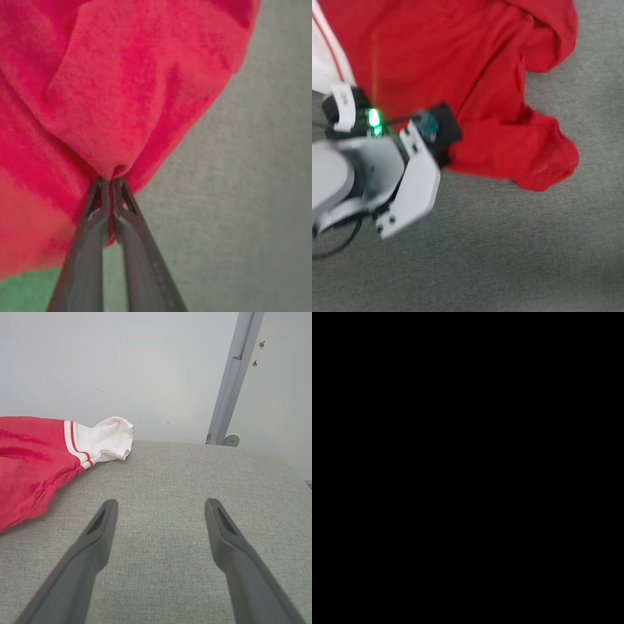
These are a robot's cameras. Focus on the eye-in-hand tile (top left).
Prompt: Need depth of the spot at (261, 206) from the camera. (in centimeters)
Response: ~14.6 centimeters

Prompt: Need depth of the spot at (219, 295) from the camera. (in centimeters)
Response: ~12.9 centimeters

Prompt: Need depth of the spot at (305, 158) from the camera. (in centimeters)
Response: ~16.5 centimeters

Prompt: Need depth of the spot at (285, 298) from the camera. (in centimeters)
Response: ~15.0 centimeters

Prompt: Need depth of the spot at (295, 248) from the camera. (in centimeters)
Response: ~15.5 centimeters

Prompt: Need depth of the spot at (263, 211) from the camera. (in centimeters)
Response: ~14.6 centimeters

